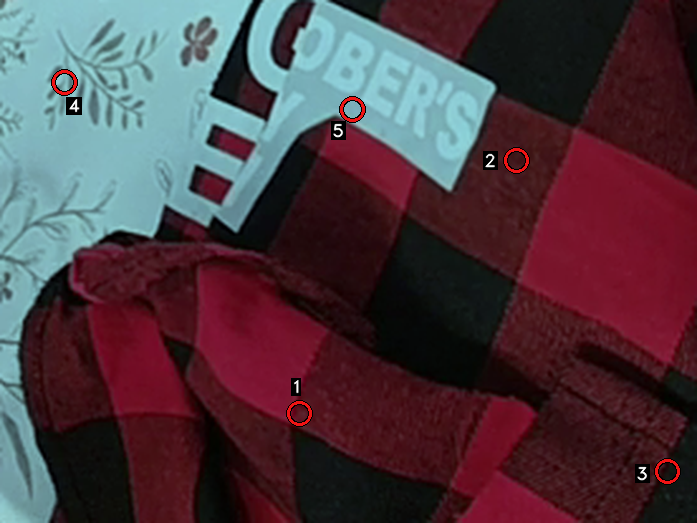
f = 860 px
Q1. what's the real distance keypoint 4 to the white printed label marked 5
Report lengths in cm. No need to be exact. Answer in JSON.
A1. {"result_cm": 14}

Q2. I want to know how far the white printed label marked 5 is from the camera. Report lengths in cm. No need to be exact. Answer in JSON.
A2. {"result_cm": 23}

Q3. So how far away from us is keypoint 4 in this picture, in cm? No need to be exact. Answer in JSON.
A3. {"result_cm": 31}

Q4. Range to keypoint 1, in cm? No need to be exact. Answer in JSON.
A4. {"result_cm": 19}

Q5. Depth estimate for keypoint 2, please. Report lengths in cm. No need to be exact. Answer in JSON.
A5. {"result_cm": 18}

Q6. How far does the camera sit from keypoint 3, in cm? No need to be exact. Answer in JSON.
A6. {"result_cm": 16}

